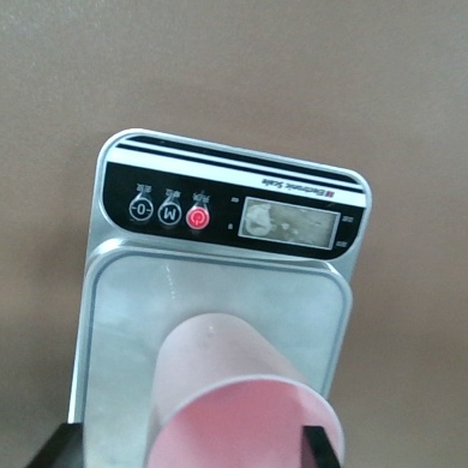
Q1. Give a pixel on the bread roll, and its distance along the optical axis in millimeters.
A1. No bread roll in view, so I can't say.

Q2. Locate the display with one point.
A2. 285,220

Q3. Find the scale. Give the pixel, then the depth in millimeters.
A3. 215,287, 244 millimetres

